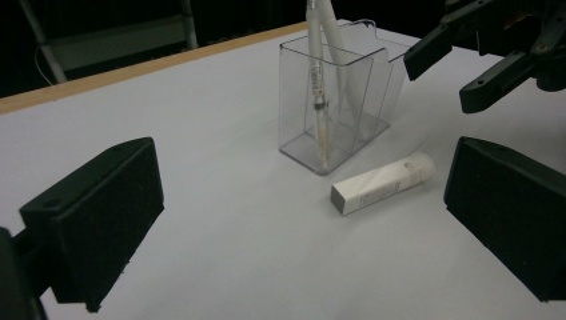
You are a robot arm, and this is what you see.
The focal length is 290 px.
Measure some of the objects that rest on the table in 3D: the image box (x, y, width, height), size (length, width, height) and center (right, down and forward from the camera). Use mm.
1. small white box: [331, 152, 103, 63]; [90, 19, 25]; [81, 21, 235] mm

